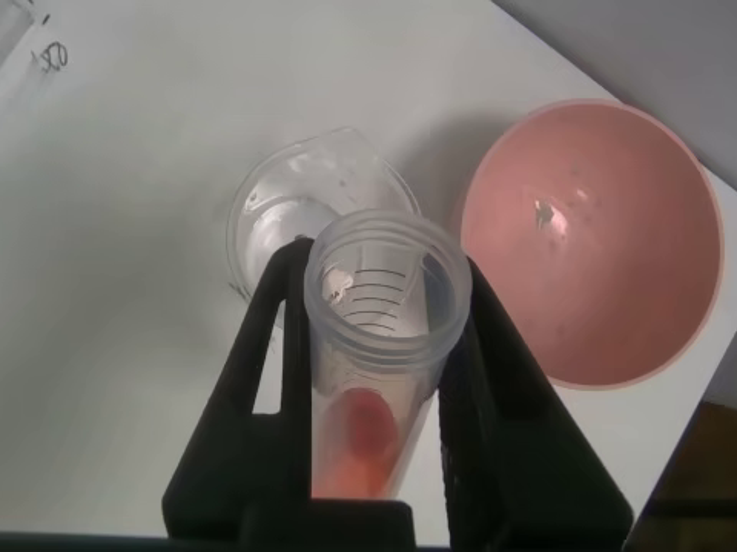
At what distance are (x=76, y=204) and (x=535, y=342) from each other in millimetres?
280

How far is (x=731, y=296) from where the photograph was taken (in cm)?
37.5

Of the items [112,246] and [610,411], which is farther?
[610,411]

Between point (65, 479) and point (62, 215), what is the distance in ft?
0.488

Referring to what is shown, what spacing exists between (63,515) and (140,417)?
6.8 cm

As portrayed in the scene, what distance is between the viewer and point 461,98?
326 millimetres

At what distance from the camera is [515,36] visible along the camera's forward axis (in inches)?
13.21

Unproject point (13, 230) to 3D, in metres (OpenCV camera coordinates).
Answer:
(-0.197, -0.025, 0.260)

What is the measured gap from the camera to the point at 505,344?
0.093 metres

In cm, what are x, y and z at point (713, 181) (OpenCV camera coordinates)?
(24.4, -6.7, 37.2)

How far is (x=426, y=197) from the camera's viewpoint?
31.8cm

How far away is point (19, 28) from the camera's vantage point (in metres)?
0.260

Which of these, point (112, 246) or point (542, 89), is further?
point (542, 89)

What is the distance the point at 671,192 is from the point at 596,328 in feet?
0.286

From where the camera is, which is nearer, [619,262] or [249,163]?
[249,163]

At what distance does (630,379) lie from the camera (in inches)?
10.37

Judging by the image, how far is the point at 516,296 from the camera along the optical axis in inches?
12.72

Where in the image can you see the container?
(320, 192)

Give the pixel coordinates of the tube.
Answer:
[383,368]
